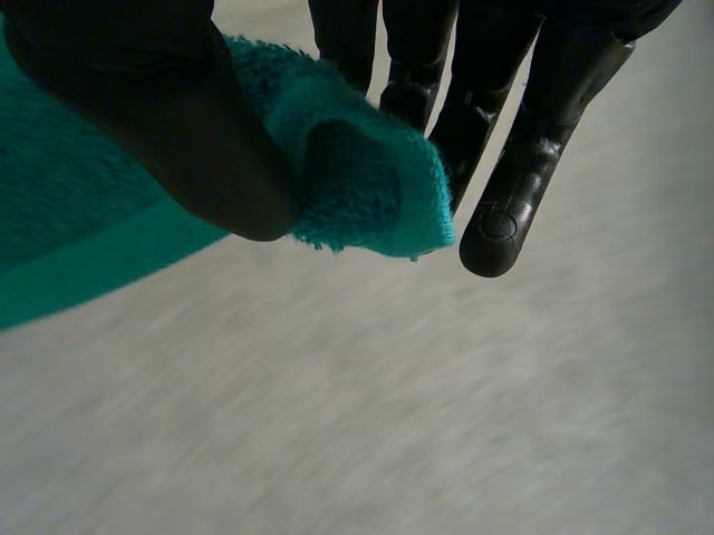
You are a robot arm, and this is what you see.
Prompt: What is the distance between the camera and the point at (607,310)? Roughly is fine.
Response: It's roughly 770 millimetres from the lens.

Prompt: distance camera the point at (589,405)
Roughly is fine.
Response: Somewhere near 759 millimetres.

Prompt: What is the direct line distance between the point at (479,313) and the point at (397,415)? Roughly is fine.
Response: ~200 millimetres

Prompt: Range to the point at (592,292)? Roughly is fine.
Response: Maybe 755 millimetres.

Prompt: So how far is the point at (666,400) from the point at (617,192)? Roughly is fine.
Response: Around 407 millimetres.

